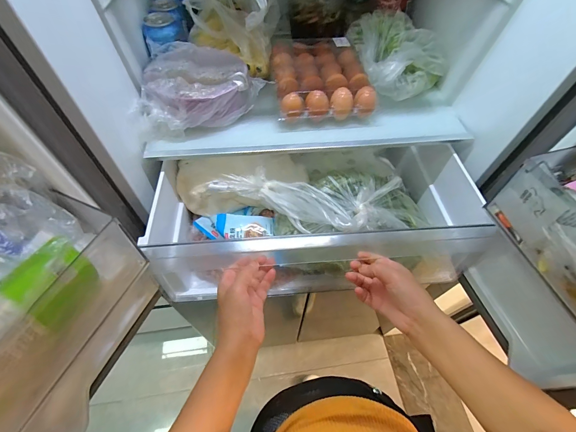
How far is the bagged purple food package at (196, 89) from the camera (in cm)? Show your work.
Endpoints: (142, 82), (268, 82)
Physical size ≈ 22.6 cm
Size in the image = 268 - 142 = 126 px
Focal length ≈ 280 px
Depth = focal length * physical size / size in the image = 280 * 22.6 / 126 = 50.2 cm
